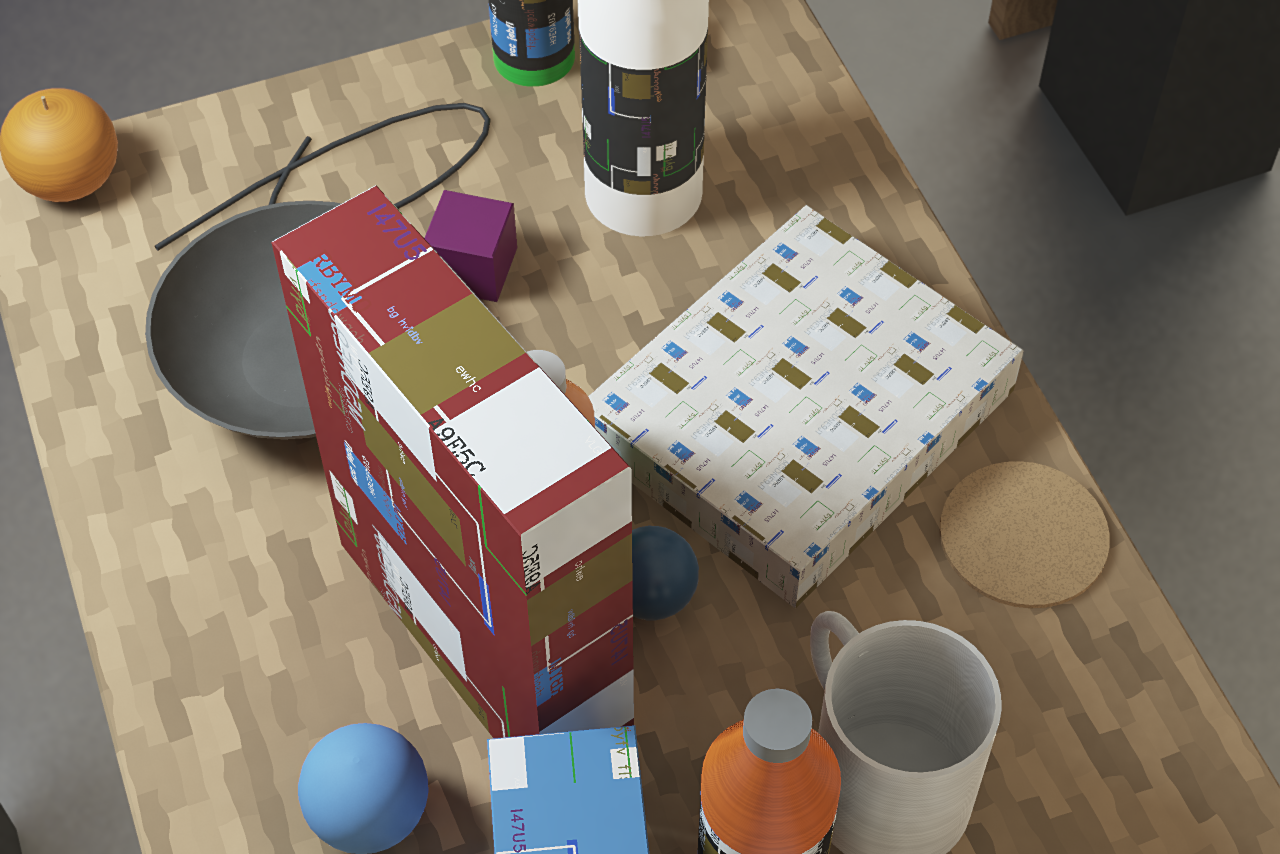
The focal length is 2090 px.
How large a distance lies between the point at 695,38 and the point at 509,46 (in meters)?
0.210

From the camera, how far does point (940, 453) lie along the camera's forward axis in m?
1.217

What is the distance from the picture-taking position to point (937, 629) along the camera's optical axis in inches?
40.94

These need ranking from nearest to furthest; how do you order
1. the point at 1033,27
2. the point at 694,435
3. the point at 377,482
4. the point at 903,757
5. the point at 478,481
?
the point at 478,481 → the point at 377,482 → the point at 903,757 → the point at 694,435 → the point at 1033,27

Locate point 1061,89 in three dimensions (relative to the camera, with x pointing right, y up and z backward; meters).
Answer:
(0.529, 0.424, -2.619)

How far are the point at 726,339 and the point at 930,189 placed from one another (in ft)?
4.629

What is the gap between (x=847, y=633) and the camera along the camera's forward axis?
1.055 m

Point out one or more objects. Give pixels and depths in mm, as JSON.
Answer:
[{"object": "box", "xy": [463, 476], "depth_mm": 908}, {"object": "block", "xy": [475, 240], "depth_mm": 1270}]

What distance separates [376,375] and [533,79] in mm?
505

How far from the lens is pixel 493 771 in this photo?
98.6cm

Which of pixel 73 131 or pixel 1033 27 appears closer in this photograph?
pixel 73 131

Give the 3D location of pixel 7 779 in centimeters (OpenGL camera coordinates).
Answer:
(-64.8, -36.1, -213.7)

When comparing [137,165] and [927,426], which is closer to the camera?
[927,426]

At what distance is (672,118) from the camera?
124.6cm

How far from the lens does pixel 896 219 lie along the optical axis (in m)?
1.337

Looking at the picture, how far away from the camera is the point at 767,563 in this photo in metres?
1.163

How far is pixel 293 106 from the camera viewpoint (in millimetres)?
1394

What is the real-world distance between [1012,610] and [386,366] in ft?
1.390
